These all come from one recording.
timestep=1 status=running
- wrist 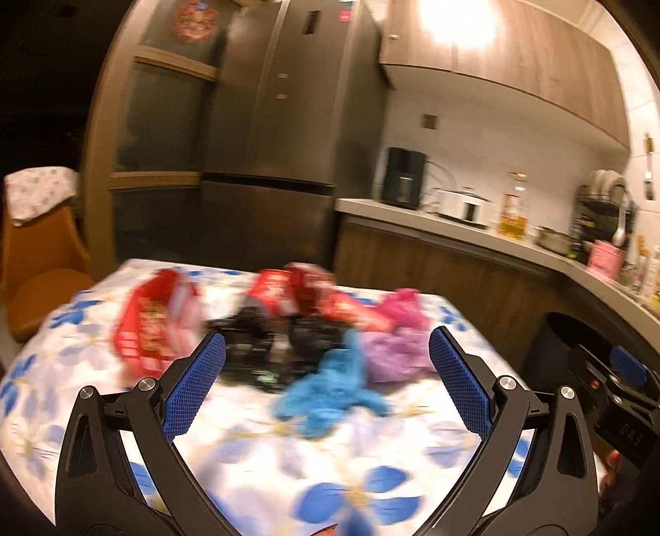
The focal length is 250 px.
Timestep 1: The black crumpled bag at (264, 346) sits 254 millimetres from the camera.
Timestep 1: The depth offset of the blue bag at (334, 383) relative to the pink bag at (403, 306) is -124 millimetres.
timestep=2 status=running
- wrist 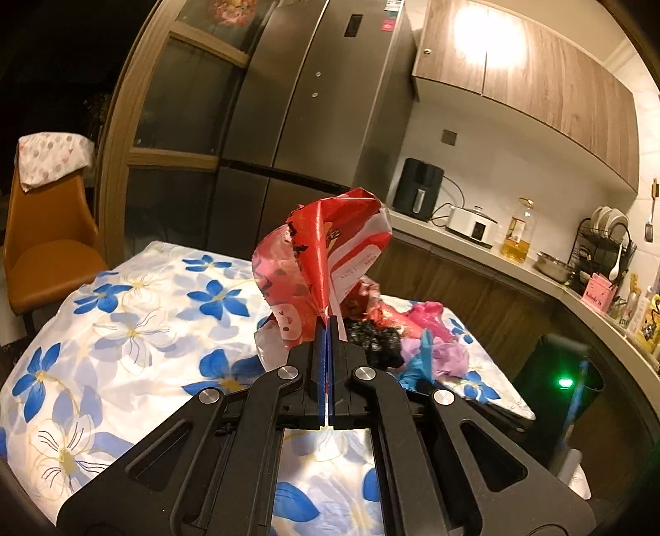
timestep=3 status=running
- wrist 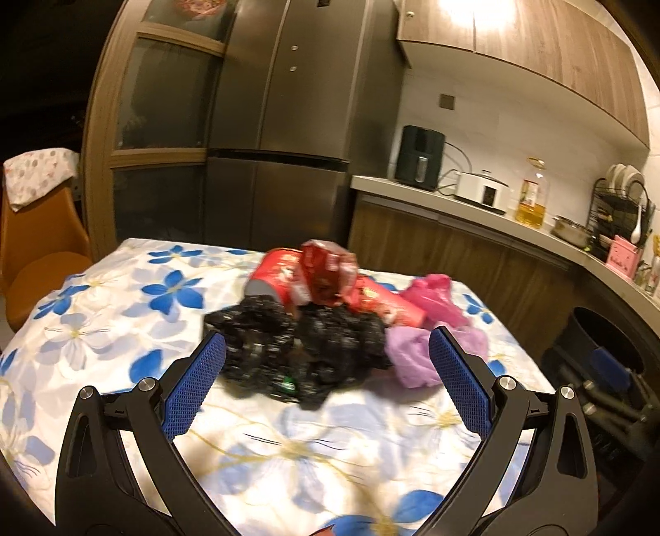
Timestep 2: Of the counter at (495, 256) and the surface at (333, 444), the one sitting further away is the counter at (495, 256).
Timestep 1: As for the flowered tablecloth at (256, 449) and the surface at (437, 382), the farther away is the surface at (437, 382).
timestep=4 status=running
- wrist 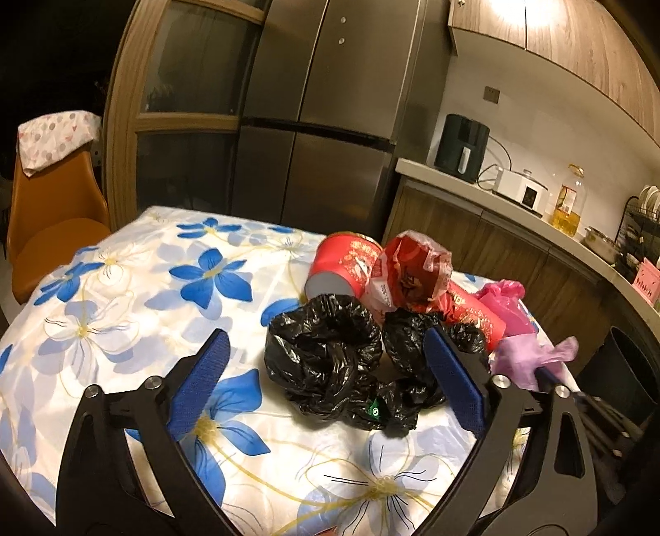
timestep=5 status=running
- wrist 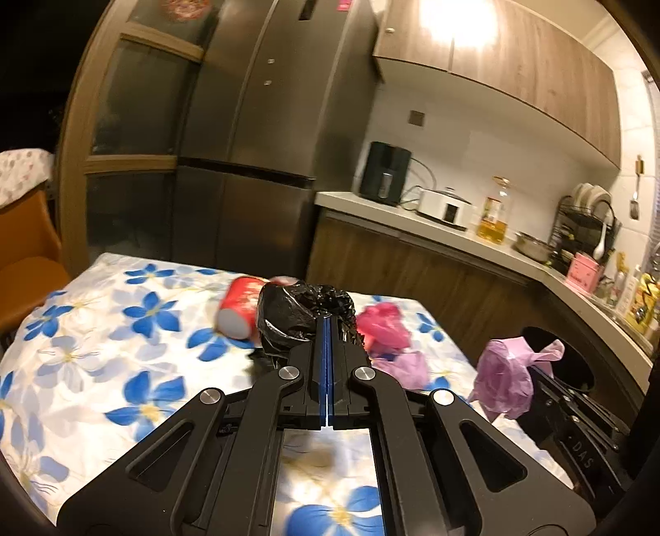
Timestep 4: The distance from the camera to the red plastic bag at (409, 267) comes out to 199 millimetres.
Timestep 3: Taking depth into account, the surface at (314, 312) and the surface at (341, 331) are 33 millimetres apart.
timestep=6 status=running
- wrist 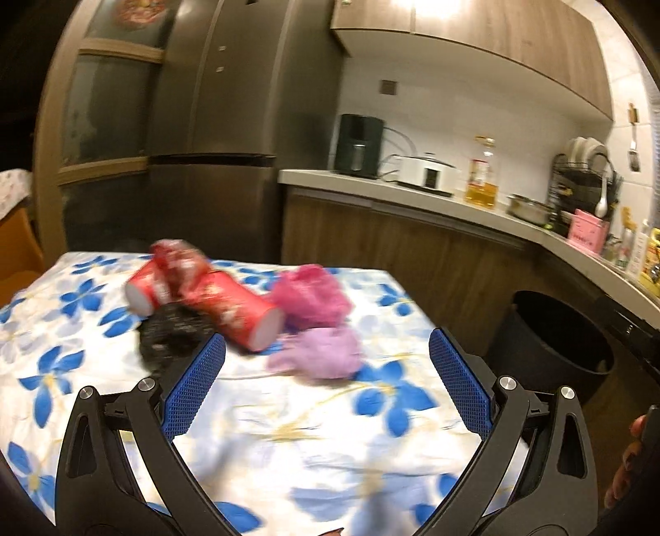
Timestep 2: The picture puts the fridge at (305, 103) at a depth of 857 millimetres.
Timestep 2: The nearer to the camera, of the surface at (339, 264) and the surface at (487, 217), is the surface at (339, 264).
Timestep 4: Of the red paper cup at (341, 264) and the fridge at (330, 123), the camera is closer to the red paper cup.
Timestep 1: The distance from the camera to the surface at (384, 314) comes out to 315 millimetres.
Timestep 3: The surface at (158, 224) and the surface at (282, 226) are 641 millimetres apart.
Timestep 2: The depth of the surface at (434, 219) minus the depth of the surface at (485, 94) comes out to 483 millimetres.
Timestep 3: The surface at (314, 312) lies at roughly 226 millimetres from the camera.
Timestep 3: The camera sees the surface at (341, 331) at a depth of 207 millimetres.
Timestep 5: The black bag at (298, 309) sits 136 millimetres from the camera.
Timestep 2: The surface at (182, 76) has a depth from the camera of 736 millimetres.
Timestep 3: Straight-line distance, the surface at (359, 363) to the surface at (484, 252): 781 millimetres.
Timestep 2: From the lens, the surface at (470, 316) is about 898 millimetres away.
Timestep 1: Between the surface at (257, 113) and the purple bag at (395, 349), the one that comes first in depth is the purple bag at (395, 349).
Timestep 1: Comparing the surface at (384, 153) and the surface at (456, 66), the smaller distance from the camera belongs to the surface at (456, 66).
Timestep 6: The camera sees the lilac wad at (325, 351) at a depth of 205 millimetres.
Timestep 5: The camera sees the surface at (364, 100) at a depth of 1076 millimetres.
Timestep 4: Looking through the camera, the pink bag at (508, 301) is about 224 millimetres away.
